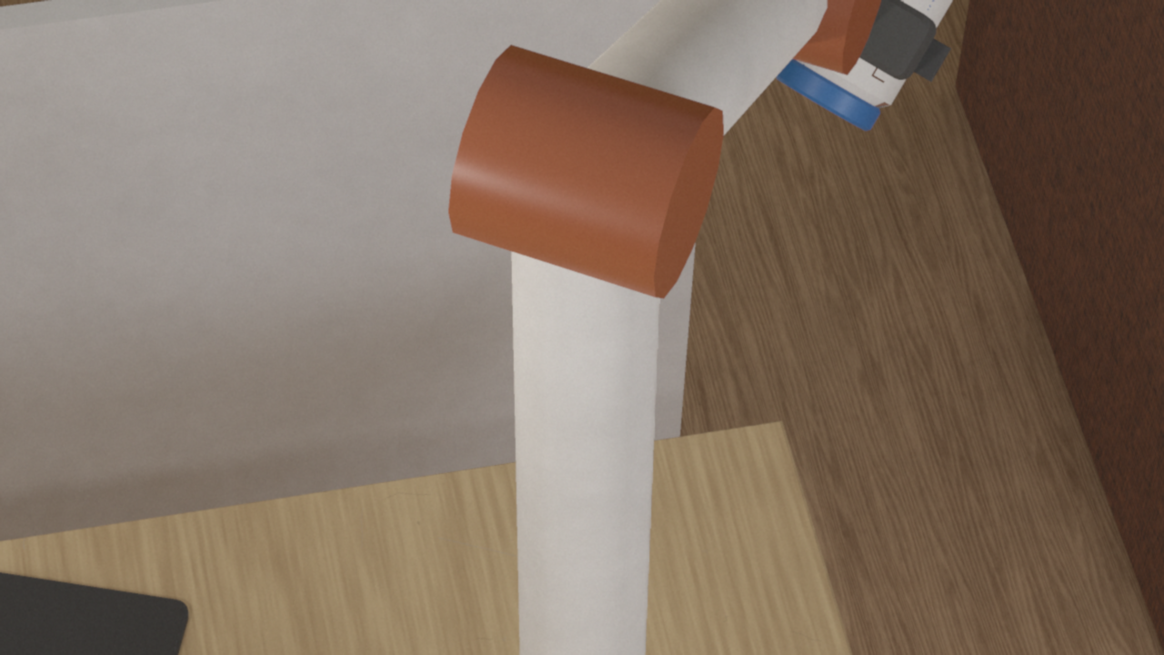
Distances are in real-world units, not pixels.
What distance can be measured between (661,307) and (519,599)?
2.992ft

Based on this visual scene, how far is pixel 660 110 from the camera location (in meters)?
1.338

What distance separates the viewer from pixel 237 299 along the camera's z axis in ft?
7.959

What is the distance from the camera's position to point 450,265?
8.022 ft

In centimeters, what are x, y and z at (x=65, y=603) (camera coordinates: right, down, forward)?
(-32.1, 17.2, 210.1)

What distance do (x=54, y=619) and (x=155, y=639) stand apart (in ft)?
0.214

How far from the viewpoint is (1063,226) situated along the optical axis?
9.949 ft

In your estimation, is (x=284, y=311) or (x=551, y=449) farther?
(x=284, y=311)

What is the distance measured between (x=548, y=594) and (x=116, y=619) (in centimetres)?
57.4

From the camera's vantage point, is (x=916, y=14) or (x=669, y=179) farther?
(x=916, y=14)

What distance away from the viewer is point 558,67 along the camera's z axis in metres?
1.356

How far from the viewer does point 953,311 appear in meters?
3.156

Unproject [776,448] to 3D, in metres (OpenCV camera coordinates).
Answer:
(0.126, 0.079, 2.197)

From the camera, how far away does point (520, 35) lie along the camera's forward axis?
2.269m

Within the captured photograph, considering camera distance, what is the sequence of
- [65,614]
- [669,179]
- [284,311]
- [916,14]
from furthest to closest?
[284,311]
[65,614]
[916,14]
[669,179]

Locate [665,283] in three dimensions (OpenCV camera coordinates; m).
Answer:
(0.034, -0.018, 1.364)

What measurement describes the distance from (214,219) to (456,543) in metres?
0.345

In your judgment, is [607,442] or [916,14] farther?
[916,14]

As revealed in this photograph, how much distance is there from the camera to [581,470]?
1.496 m

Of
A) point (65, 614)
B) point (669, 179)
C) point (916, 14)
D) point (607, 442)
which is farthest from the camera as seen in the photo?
point (65, 614)

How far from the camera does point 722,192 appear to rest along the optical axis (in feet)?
10.628

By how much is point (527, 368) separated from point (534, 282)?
68mm

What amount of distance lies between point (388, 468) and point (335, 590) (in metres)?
0.508
